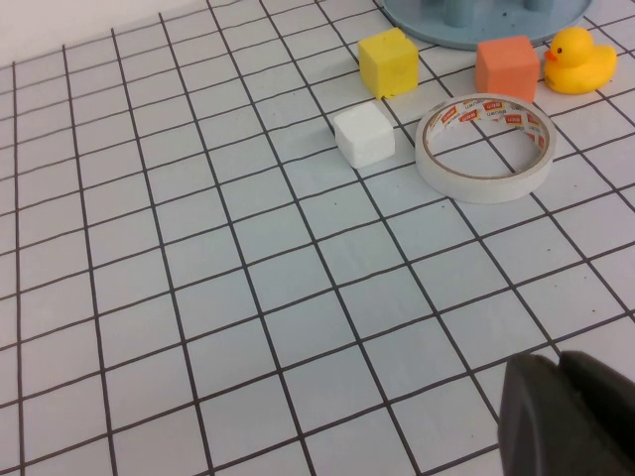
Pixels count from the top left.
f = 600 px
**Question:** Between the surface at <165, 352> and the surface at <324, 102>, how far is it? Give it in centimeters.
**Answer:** 24

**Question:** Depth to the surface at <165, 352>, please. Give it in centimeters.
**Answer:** 35

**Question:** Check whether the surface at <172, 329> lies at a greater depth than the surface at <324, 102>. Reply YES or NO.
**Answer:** NO

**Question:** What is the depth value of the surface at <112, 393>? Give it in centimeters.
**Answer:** 34

